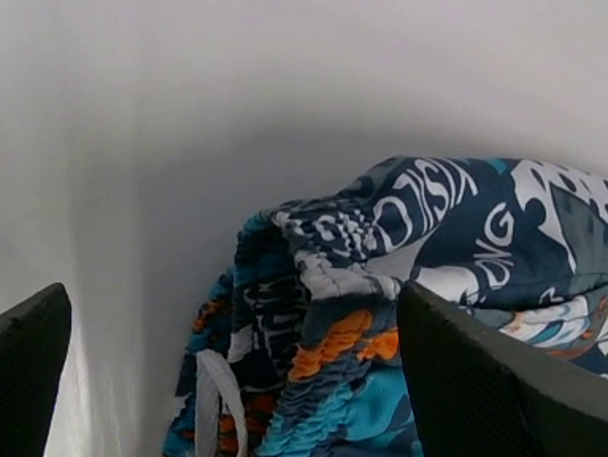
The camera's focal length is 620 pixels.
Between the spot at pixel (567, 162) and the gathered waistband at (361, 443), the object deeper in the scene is the spot at pixel (567, 162).
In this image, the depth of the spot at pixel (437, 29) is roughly 10.8 inches.
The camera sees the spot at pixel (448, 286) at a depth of 7.3 inches.
